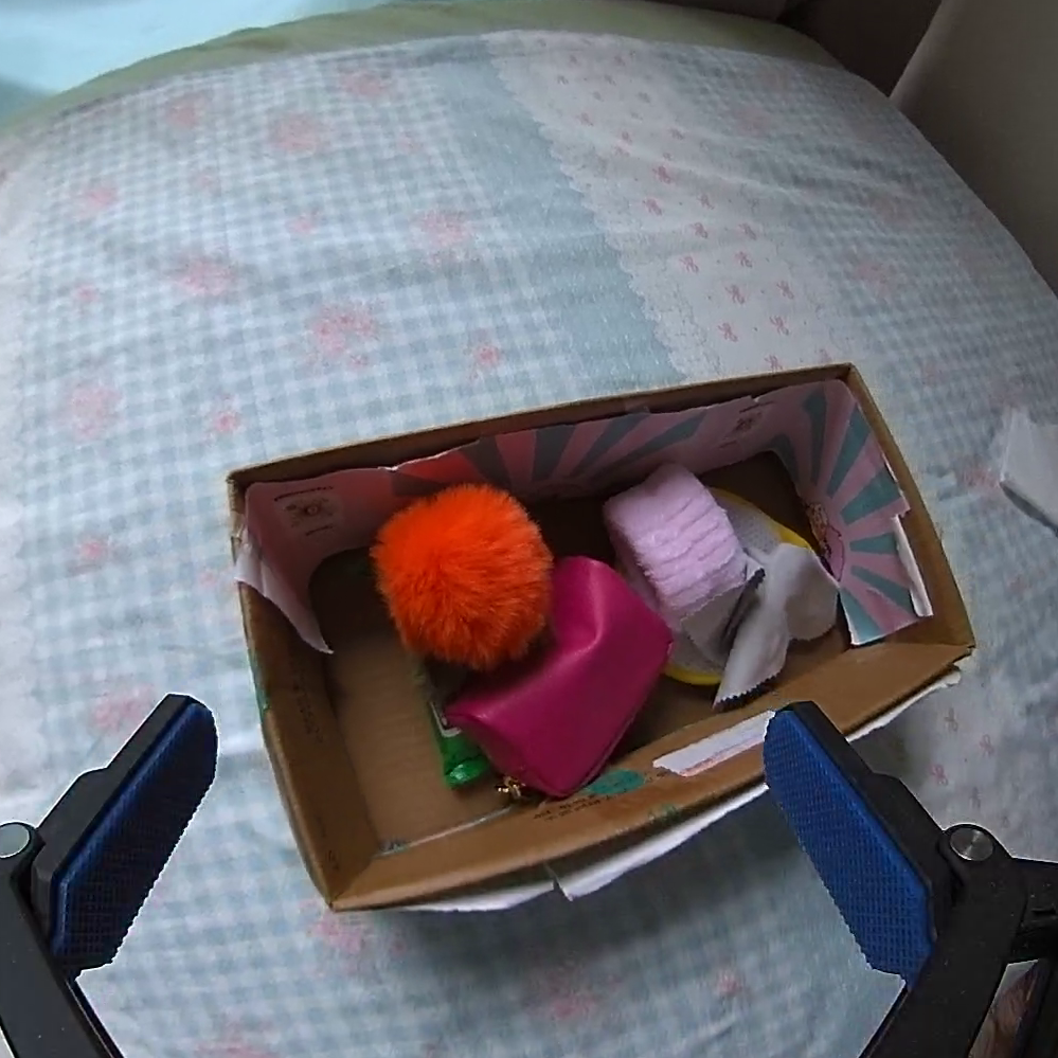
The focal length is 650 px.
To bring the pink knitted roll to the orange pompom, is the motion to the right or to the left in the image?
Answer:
Left.
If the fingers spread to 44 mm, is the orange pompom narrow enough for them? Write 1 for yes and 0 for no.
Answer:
0
